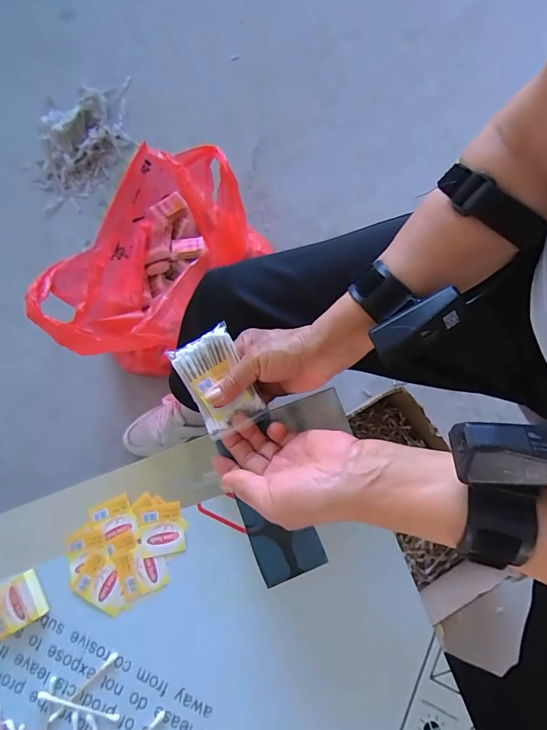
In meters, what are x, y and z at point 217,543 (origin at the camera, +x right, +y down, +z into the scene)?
(-0.051, 0.163, 0.353)

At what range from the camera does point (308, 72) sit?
830mm

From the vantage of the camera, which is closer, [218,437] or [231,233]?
[218,437]

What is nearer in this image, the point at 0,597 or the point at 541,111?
the point at 541,111

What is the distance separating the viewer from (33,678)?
0.337 metres

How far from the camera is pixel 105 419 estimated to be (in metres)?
0.943

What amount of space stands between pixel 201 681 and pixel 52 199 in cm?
104.0

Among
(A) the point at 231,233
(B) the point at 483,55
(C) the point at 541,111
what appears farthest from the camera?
(B) the point at 483,55

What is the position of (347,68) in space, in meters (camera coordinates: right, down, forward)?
(0.163, -0.652, 0.850)

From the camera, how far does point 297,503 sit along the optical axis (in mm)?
266

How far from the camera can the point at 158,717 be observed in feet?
1.073

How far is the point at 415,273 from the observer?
11.71 inches

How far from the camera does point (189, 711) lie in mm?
329

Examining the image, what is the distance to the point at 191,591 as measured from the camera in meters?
0.347

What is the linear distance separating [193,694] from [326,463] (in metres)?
0.244

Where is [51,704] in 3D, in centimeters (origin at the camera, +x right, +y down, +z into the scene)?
(-19.1, 29.2, 33.2)

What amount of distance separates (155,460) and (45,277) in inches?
16.63

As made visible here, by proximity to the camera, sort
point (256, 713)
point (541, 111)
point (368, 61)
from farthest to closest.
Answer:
point (368, 61) → point (256, 713) → point (541, 111)

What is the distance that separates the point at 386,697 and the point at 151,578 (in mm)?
225

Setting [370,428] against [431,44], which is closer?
[370,428]

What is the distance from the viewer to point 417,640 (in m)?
0.333

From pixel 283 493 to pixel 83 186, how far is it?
0.998 meters

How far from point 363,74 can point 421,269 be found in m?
0.830
